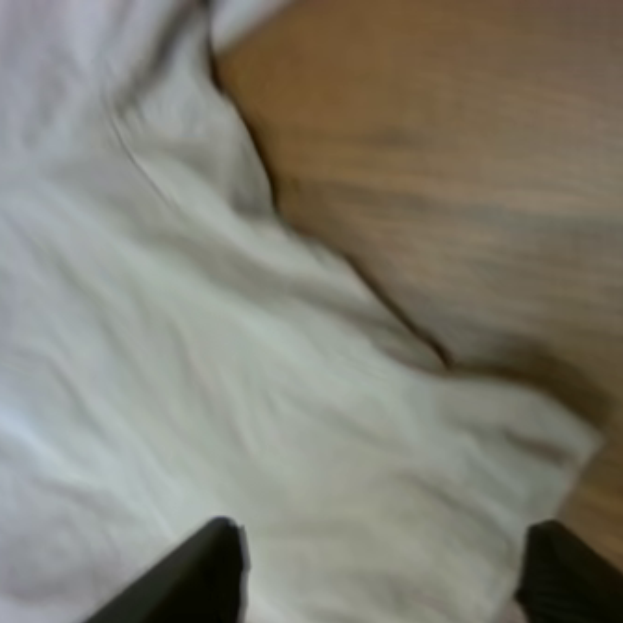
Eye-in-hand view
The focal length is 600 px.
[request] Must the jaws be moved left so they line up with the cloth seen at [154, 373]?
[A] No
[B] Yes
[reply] B
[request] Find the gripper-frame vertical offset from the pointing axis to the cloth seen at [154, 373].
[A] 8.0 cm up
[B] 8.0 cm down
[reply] B
